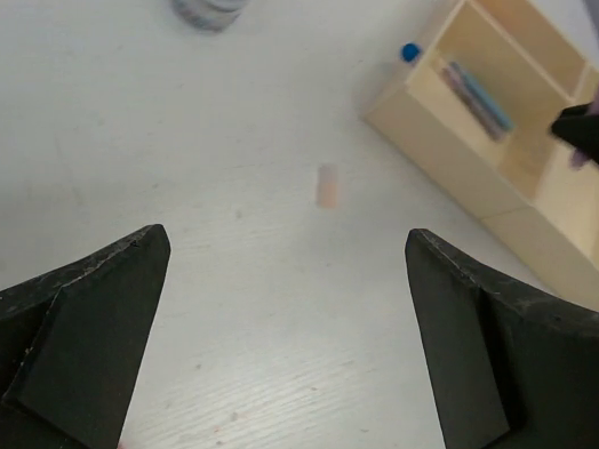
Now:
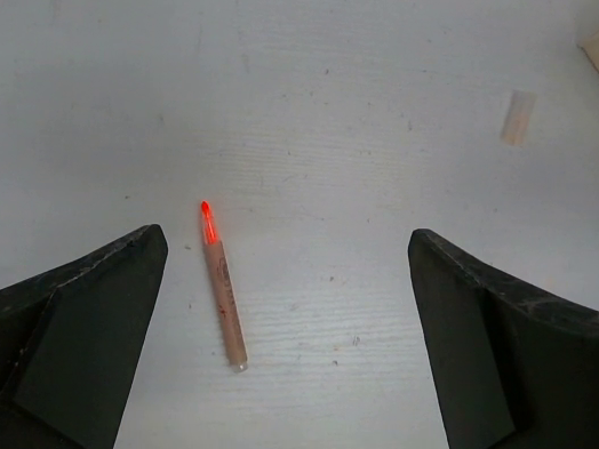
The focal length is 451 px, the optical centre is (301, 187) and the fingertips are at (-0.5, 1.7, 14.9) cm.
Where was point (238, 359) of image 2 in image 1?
out of view
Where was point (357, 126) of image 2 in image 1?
[192, 226]
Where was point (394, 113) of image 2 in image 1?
[223, 207]
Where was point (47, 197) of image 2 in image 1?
out of view
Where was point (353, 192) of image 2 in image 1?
[200, 284]
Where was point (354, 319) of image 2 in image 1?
[228, 397]
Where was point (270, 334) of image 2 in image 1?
[150, 437]
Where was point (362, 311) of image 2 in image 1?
[234, 387]
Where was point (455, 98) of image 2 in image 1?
[272, 182]
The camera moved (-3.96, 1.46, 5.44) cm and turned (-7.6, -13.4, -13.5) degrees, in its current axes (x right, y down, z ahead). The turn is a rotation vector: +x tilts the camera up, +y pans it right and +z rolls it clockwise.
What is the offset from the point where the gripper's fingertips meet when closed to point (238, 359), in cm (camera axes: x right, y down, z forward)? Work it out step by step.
Same point in image 1: out of view, so can't triangulate
Depth ≈ 27.3 cm
Right of the camera = (x - centre x) * depth / focal length = (238 - 301) * 27.3 / 451 = -3.8 cm
Down from the camera = (y - centre y) * depth / focal length = (359 - 187) * 27.3 / 451 = 10.4 cm
From the fingertips = (right, down, depth) - fingertips = (-3.8, 10.4, 27.3) - (-0.5, 1.7, 14.9) = (-3.3, 8.7, 12.4) cm
Would closing now pinch that exact spot? no
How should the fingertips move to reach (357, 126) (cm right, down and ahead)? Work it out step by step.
Same point in image 1: (192, 226)
Lens distortion: small
With the camera's turn undone = (192, 226) rotated by (7.6, 13.4, 13.5) degrees = (300, 153)
Disparity in x = 300 - 357 = -57 px
Pixels from centre = 300 - 301 = -1 px
Depth = (focal length * move right - pixels from centre * move ahead) / disparity = (451 * (-3.96) - (-1) * 5.44) / (-57) = (-1785.96 - (-5.44)) / (-57) = -1780.52 / (-57) = 31.2 cm
Right of the camera = (x - centre x) * depth / focal length = (357 - 301) * 31.2 / 451 = 3.9 cm
Down from the camera = (y - centre y) * depth / focal length = (126 - 187) * 31.2 / 451 = -4.2 cm
From the fingertips = (right, down, depth) - fingertips = (3.9, -4.2, 31.2) - (-0.5, 1.7, 14.9) = (4.4, -5.9, 16.3) cm
Would closing now pinch that exact spot? no
